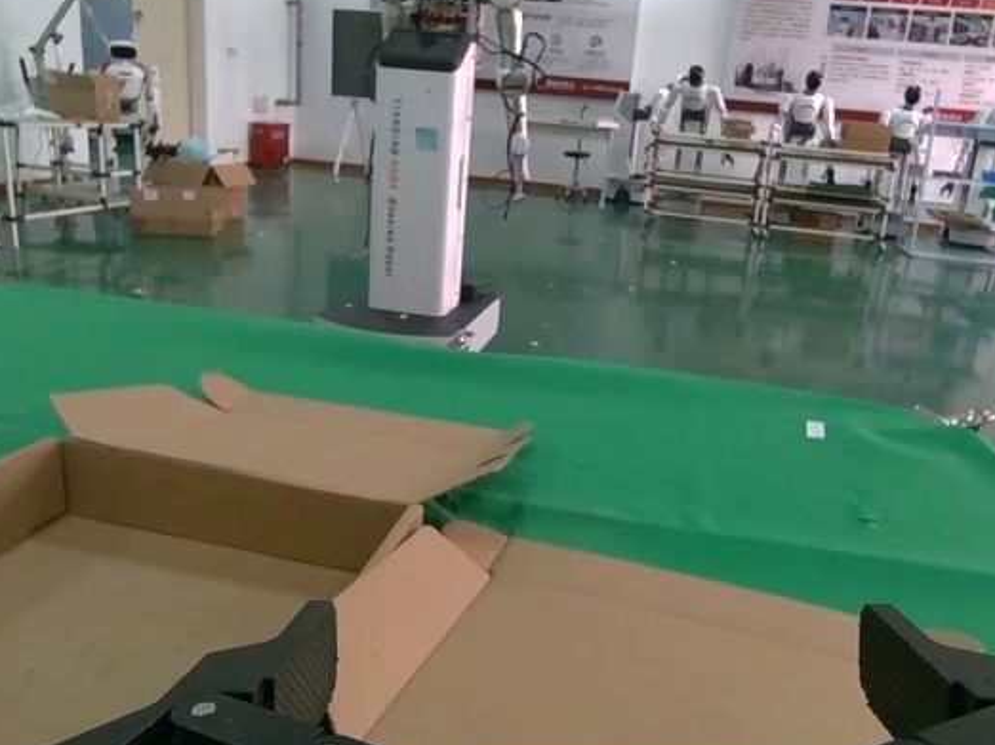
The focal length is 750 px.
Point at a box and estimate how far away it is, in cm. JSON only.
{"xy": [82, 98], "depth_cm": 469.7}
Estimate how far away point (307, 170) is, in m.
7.29
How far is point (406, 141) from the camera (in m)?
2.49
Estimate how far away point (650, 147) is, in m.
6.35
